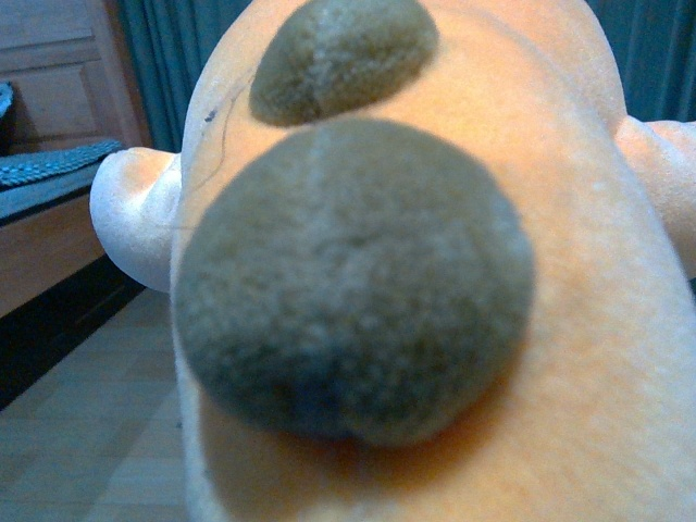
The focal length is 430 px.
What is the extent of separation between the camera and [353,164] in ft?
0.21

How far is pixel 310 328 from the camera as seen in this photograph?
0.06 meters

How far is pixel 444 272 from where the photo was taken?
0.06m

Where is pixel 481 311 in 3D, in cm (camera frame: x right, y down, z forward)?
(1.9, 0.7, 6.3)

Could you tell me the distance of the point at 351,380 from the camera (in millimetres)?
62

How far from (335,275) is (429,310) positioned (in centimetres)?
1.4

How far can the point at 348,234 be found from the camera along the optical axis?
0.204 ft

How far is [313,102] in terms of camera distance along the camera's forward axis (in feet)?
0.21

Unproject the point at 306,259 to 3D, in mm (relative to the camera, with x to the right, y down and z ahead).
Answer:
(-6, -1, 62)

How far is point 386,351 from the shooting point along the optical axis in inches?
2.37

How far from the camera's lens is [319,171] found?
0.07 m

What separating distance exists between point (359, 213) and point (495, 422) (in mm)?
37

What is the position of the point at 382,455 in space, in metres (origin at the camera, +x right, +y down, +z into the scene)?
(0.005, 0.030, 0.068)

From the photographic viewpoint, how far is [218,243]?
7.0cm

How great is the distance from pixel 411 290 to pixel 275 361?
22 mm

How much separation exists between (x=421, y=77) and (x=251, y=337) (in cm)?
4.7

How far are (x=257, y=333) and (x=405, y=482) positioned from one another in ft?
0.10
